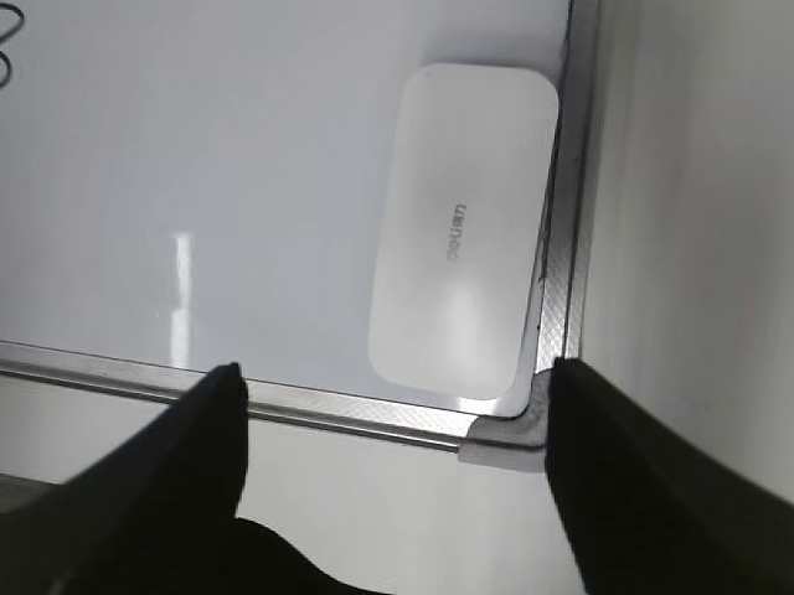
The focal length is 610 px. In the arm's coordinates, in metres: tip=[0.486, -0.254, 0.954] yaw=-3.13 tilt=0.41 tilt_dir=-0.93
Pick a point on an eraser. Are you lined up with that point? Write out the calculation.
Eraser: at (462, 239)
Where the gripper would land: (467, 307)
Error right in the picture ~ -0.002 m
Error up in the picture ~ 0.027 m
Picture right, in the arm's axes = (cos(yaw), sin(yaw)) = (cos(-3.13), sin(-3.13)) = (-1.000, -0.012)
Picture up, in the arm's axes = (-sin(yaw), cos(yaw)) = (0.012, -1.000)
Move = error right * picture right + error up * picture up = -0.002 * (-1.000, -0.012) + 0.027 * (0.012, -1.000) = (0.002, -0.027) m
Target = tip + move = (0.486, -0.254) + (0.002, -0.027) = (0.488, -0.281) m
Distance to move = sqrt(0.002**2 + (-0.027)**2) = 0.027 m
Lined up (within 0.02 m)? 0.027 >= 0.02, so no
